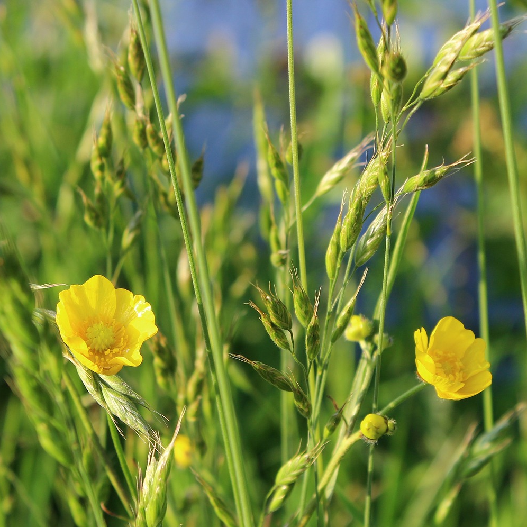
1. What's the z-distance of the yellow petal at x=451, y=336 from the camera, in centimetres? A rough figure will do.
27 cm
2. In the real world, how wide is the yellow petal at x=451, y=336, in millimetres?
12 mm
